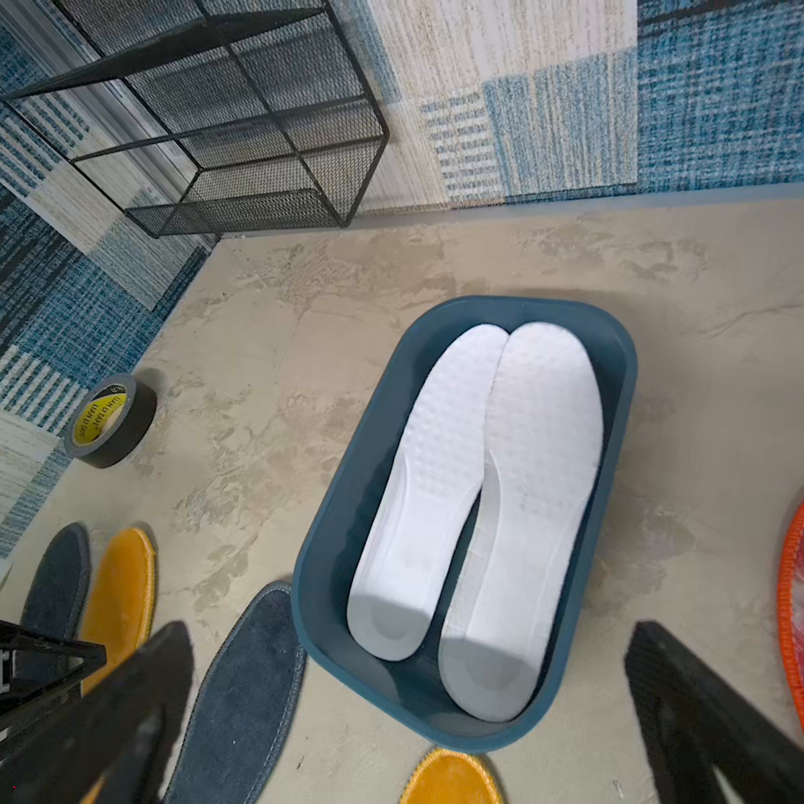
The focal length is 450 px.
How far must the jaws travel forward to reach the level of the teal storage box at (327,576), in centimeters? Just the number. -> 15.4
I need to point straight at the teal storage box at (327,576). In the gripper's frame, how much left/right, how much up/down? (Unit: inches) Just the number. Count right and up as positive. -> (-2.2, -5.6)
